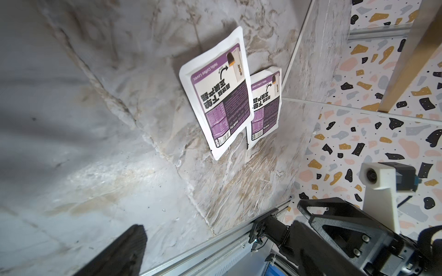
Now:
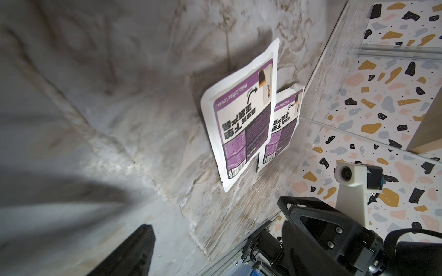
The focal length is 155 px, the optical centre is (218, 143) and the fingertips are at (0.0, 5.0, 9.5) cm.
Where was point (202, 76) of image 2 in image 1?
[180, 58]
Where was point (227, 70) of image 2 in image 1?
[200, 53]
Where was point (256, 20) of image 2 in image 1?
[219, 14]
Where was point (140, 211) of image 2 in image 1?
[143, 162]
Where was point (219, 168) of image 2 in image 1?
[206, 136]
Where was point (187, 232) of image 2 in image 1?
[185, 194]
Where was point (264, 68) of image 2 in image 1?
[231, 51]
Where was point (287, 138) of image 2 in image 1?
[272, 116]
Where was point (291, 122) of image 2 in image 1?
[272, 100]
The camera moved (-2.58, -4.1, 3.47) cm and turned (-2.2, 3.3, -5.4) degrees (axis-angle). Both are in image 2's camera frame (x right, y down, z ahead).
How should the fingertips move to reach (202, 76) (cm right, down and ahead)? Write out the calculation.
In image 1: (180, 58)
Lens distortion: small, but non-square pixels can throw off triangulation
Depth ≈ 10.5 cm
Right of the camera ≈ -1.1 cm
Down from the camera ≈ -4.2 cm
Offset = (right, down, depth) − fingertips = (-1.1, -4.2, 10.5) − (0.0, 5.0, 9.5) = (-1.1, -9.2, 1.0) cm
Between the fingers? no
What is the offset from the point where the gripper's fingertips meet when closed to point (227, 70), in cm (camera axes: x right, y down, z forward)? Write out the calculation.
In image 1: (200, 53)
Lens distortion: small
Without the rotation = (200, 53) rotated by (2.2, -3.3, 5.4) degrees = (199, 42)
Parallax in x = 199 − 227 = -28 px
Pixels from centre = 199 − 218 = -19 px
Depth = (focal length × move right − pixels from centre × move ahead) / parallax = (155 × (-2.58) − (-19) × 3.47) / (-28) = (-399.9 − (-65.93)) / (-28) = -333.97 / (-28) = 11.9 cm
Right of the camera ≈ 0.7 cm
Down from the camera ≈ -5.3 cm
Offset = (right, down, depth) − fingertips = (0.7, -5.3, 11.9) − (0.0, 5.0, 9.5) = (0.7, -10.3, 2.4) cm
Between the fingers? no
